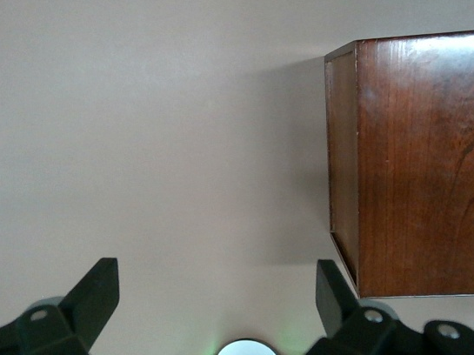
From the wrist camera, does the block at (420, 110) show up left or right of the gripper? I'd say right.
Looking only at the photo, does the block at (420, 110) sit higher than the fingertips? Yes.
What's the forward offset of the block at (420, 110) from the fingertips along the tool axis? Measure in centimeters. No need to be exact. Still 25 centimeters.
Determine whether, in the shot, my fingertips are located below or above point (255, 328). The fingertips appear above point (255, 328) in the shot.
